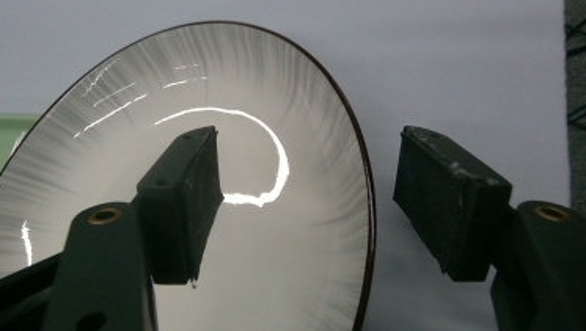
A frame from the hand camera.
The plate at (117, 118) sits 0.175 metres from the camera.
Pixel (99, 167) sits 0.174 metres from the camera.
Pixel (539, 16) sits 0.126 metres from the camera.
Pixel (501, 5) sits 0.133 metres from the camera.
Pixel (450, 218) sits 0.078 metres from the camera.
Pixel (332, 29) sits 0.161 metres from the camera.
